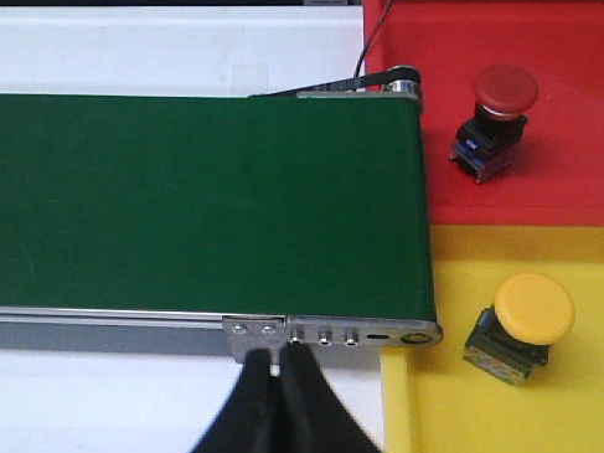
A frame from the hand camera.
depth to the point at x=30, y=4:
54 centimetres
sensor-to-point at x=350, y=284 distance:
32 centimetres
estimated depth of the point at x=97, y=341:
38 centimetres
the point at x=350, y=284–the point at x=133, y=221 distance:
13 centimetres
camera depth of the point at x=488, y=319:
34 centimetres
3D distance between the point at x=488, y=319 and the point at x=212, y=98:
21 centimetres
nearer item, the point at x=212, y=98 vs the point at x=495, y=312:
the point at x=495, y=312
